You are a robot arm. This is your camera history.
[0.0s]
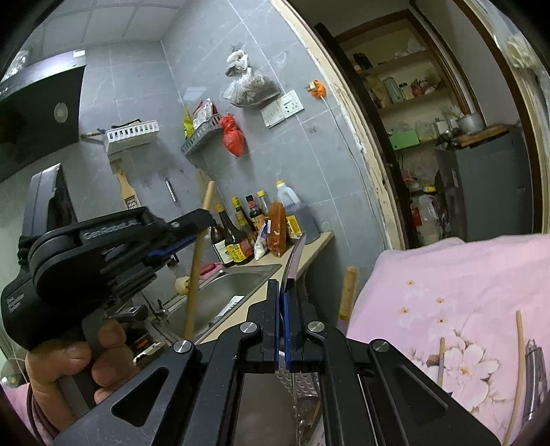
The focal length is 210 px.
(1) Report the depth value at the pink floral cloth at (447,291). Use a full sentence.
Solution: The distance between the lens and the pink floral cloth at (447,291) is 25.9 cm.
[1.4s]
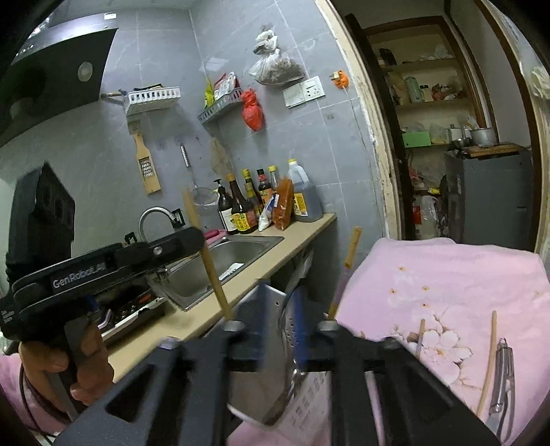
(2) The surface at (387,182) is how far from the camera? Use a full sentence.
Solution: From the viewpoint of this photo, the surface at (387,182) is 66.0 cm away.
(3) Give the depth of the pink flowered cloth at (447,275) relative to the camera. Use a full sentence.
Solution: The distance from the camera to the pink flowered cloth at (447,275) is 30.2 cm.
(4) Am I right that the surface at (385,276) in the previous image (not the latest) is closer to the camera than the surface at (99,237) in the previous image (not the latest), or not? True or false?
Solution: false
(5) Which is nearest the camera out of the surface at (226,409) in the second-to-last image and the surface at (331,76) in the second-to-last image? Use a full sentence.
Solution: Looking at the surface at (226,409) in the second-to-last image and the surface at (331,76) in the second-to-last image, what sits nearer the lens is the surface at (226,409) in the second-to-last image.
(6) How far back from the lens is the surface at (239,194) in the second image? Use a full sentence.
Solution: The picture puts the surface at (239,194) in the second image at a depth of 88.8 cm.
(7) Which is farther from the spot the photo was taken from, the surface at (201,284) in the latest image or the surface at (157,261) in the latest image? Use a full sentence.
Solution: Between the surface at (201,284) in the latest image and the surface at (157,261) in the latest image, the one lying at greater depth is the surface at (201,284) in the latest image.
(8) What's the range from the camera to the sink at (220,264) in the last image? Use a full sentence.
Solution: The distance between the camera and the sink at (220,264) in the last image comes out to 90.6 cm.
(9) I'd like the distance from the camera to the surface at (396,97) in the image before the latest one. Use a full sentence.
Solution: The surface at (396,97) in the image before the latest one is at a depth of 131.6 cm.
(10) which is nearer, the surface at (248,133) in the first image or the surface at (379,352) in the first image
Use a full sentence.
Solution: Between the surface at (248,133) in the first image and the surface at (379,352) in the first image, the one closer to the camera is the surface at (379,352) in the first image.
